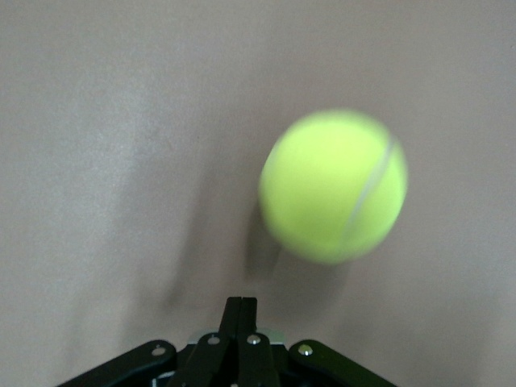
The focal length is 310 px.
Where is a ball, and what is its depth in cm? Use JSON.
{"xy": [334, 186], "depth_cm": 12.3}
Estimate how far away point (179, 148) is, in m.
0.159
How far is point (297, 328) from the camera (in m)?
0.177
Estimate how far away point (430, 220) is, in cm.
19.2
